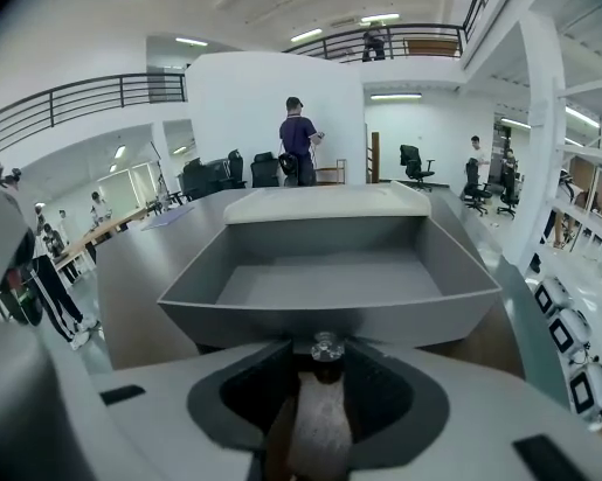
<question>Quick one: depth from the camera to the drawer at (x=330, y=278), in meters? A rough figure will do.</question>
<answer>0.2 m.</answer>
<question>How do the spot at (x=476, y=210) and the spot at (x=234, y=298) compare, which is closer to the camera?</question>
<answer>The spot at (x=234, y=298).</answer>
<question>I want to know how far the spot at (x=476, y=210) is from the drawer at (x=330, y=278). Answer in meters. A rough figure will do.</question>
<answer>4.9 m.</answer>
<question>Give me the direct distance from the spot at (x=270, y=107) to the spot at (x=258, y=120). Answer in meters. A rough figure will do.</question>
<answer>0.3 m.</answer>
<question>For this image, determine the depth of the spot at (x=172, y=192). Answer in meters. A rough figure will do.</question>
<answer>3.6 m.</answer>
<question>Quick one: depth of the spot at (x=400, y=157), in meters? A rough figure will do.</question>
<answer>4.1 m.</answer>
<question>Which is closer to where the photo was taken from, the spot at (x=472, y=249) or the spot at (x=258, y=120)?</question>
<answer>The spot at (x=472, y=249).</answer>
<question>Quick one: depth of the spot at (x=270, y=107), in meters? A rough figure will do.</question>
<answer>2.6 m.</answer>
